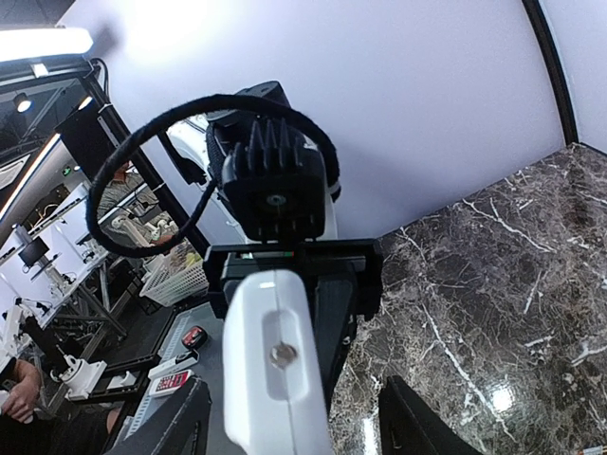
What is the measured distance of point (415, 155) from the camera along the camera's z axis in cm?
68.3

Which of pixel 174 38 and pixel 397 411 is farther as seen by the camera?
pixel 174 38

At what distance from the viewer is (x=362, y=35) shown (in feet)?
1.906

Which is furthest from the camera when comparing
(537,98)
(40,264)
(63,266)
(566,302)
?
(63,266)

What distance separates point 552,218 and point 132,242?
1.485m

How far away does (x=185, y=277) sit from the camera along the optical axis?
3.170 feet

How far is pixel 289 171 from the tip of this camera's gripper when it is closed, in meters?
0.075

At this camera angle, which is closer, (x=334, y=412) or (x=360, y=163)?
(x=334, y=412)

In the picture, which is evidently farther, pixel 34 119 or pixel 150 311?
pixel 34 119

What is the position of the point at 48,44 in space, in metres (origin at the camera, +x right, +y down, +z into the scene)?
(-0.499, -0.374, 0.455)

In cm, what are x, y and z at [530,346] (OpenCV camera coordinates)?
(30.5, 15.2, 32.4)

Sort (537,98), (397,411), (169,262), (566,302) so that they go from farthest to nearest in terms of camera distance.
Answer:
1. (169,262)
2. (537,98)
3. (566,302)
4. (397,411)

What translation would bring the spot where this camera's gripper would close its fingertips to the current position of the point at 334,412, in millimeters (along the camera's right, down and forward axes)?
(58, 216, 325)

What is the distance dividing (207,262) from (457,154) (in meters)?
0.674

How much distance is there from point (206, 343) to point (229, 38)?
0.705 metres

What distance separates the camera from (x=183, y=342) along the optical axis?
30.09 inches

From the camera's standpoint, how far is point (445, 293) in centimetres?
49.2

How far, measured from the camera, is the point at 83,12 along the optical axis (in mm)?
574

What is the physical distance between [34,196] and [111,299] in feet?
8.592

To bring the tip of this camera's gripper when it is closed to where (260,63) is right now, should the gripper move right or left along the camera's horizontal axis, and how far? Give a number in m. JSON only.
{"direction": "left", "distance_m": 0.072}

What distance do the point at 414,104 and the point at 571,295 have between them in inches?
19.15

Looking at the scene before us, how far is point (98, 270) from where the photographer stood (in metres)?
3.321

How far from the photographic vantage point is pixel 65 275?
2790 mm

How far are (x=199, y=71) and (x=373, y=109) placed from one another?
38.9cm

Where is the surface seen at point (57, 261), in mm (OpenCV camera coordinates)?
(-2466, 343, 2757)

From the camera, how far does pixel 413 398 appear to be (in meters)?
0.076

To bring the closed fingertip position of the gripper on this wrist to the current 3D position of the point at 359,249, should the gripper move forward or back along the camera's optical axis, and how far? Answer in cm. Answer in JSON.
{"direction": "forward", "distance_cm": 8.7}
